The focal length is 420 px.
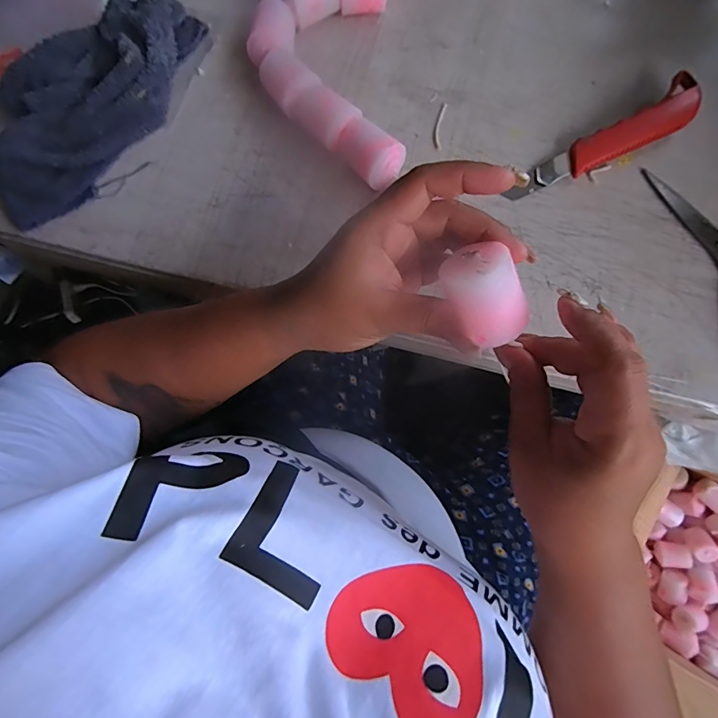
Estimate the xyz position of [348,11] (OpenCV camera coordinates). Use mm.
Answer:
(-9, -306, 367)

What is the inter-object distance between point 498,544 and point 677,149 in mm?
376

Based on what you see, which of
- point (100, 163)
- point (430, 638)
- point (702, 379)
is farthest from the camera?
point (100, 163)

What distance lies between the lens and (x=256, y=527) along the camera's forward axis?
19.4 cm

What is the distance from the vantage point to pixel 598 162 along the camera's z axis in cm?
34.0

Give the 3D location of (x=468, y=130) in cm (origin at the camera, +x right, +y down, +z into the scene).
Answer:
(9.4, -19.6, 36.0)

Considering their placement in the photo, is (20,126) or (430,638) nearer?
(430,638)

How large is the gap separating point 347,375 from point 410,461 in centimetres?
12.3

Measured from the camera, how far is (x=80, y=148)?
341mm

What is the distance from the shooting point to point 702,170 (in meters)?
0.348

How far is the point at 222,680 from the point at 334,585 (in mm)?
58

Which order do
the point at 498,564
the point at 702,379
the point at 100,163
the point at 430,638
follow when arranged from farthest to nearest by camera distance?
the point at 498,564
the point at 100,163
the point at 702,379
the point at 430,638

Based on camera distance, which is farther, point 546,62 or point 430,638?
point 546,62

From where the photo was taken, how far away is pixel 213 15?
386mm

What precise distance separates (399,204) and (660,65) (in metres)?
0.348

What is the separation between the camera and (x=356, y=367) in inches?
19.64

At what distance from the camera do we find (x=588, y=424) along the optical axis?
18.8 cm

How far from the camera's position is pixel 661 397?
0.322 m

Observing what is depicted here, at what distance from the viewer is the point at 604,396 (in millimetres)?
182

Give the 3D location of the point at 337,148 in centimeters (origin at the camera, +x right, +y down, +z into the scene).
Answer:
(-1.8, -17.0, 33.9)

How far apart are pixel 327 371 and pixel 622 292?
0.938ft

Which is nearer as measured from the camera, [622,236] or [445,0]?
[622,236]

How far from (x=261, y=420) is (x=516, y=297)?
306mm
